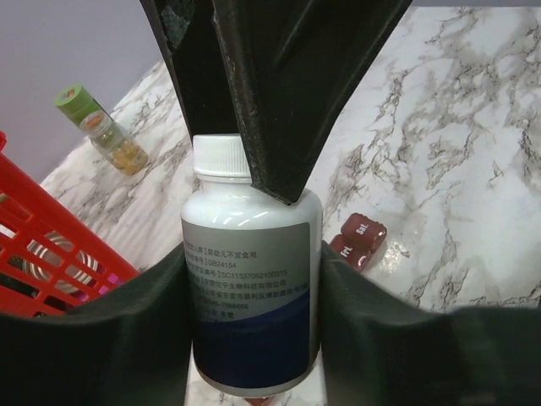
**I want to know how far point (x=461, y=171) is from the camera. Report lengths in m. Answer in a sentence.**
Point (x=461, y=171) sits about 0.352 m away.

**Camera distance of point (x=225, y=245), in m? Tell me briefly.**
Close to 0.097 m.

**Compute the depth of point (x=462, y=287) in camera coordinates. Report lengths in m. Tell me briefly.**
0.292 m from the camera.

